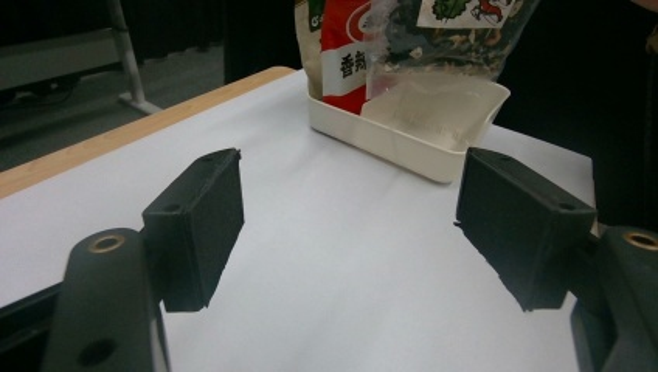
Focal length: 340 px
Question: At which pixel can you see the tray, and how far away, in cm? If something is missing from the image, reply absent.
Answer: (402, 143), 40 cm

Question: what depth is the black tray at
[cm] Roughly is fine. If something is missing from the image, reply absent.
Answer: absent

